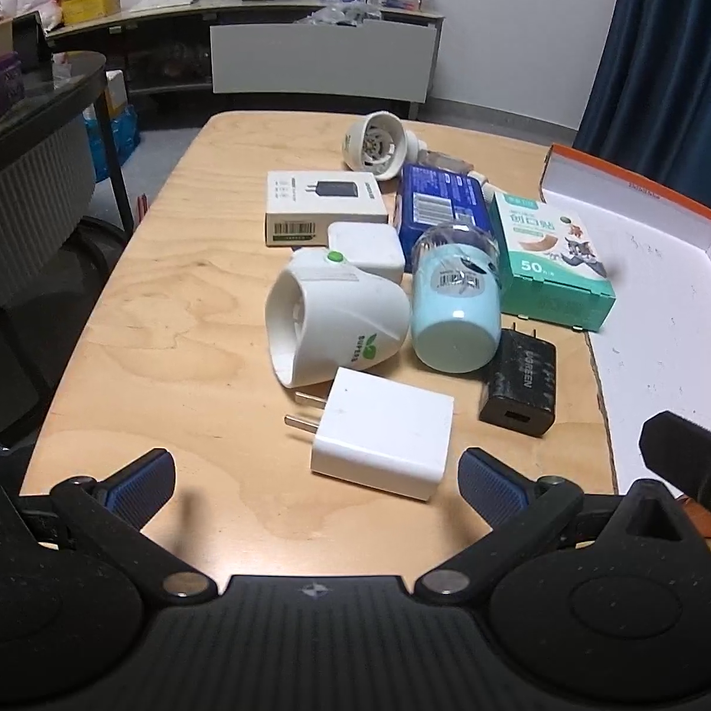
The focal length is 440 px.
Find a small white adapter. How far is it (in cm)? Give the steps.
Pixel: (384, 434)
Opposite edges: (354, 482), (382, 378)
Apparent size = sqrt((382 - 354)^2 + (482 - 378)^2) = 108 px
Real size ≈ 4.1 cm
Depth = focal length * real size / apparent size = 440 * 4.1 / 108 = 16.7 cm
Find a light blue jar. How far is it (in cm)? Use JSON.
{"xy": [456, 291], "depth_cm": 18.6}
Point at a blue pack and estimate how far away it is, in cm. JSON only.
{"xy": [430, 198], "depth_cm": 25.4}
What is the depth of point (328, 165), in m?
0.341
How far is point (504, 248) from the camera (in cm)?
24.1
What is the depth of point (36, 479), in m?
0.157
